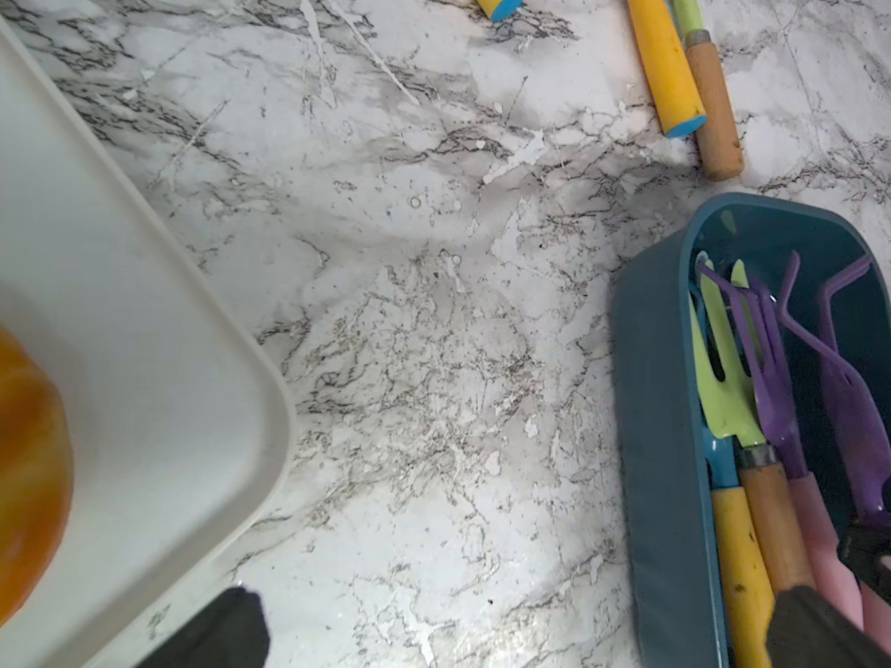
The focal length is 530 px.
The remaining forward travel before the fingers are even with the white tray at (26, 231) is 10.1 cm.
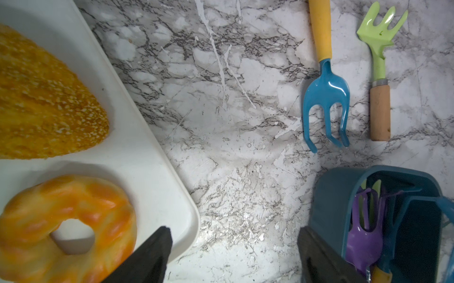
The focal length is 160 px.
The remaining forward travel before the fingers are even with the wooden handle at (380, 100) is 17.4 cm.
